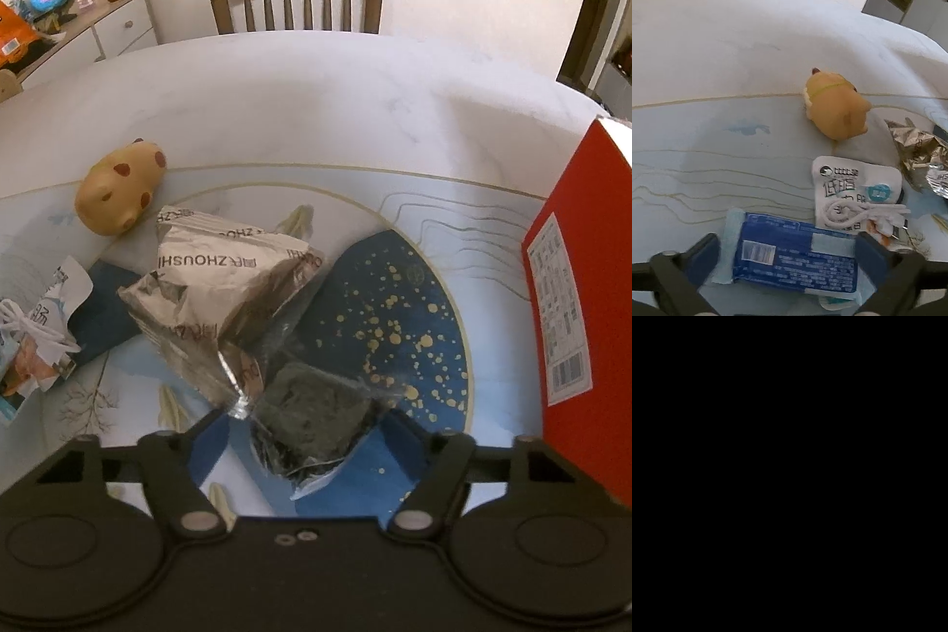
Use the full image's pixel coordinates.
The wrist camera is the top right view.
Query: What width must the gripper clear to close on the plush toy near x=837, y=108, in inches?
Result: 1.9
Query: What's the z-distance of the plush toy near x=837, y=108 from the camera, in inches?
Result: 8.5
